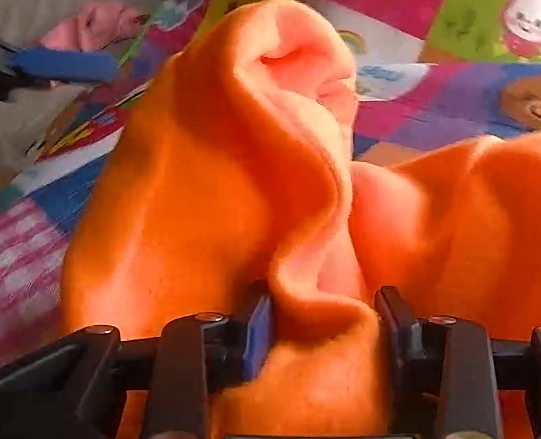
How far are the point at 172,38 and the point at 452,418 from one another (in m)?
0.875

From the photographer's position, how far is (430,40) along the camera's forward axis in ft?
2.008

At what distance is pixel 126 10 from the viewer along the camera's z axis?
3.613 ft

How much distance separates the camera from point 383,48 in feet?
2.078

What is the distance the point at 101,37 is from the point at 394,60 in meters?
0.715

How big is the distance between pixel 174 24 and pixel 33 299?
69.8 centimetres

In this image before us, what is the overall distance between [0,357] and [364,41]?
1.894ft

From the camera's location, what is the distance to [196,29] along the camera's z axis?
820 millimetres

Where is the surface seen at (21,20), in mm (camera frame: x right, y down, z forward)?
(-791, -596, 1346)

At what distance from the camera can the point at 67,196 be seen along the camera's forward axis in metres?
0.364

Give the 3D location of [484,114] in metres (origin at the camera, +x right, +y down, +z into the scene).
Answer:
(0.156, -0.076, 0.338)

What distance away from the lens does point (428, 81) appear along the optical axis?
0.393m

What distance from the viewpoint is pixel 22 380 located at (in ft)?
0.245

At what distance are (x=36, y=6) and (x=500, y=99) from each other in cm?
143.9

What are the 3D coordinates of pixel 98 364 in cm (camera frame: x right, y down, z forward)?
(-2.9, 2.4, 7.9)

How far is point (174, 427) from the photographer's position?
6.3 centimetres

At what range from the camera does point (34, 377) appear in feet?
0.253
